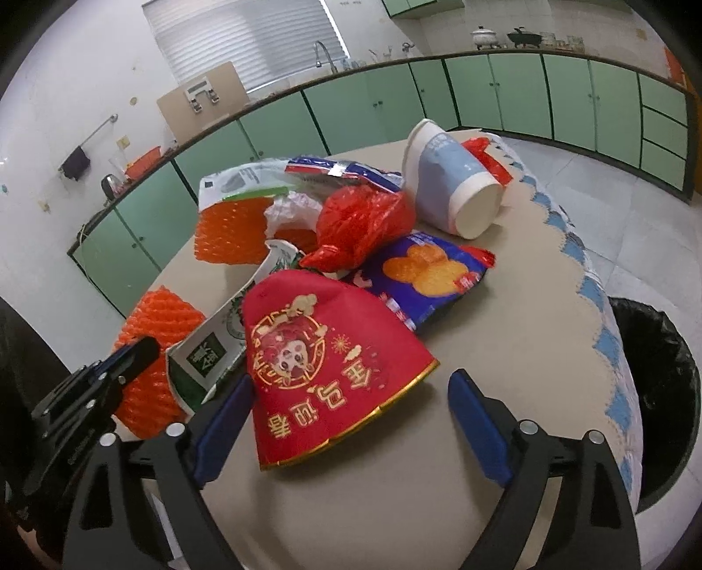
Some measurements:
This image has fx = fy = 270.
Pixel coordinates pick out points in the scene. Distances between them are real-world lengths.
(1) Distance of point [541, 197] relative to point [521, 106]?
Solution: 2.10 meters.
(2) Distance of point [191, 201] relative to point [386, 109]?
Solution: 1.45 meters.
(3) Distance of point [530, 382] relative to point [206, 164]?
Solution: 1.65 meters.
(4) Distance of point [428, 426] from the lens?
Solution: 0.11 meters.
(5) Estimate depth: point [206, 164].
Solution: 1.23 meters.
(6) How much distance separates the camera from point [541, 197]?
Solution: 0.18 meters.
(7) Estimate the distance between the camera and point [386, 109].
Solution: 1.59 meters.
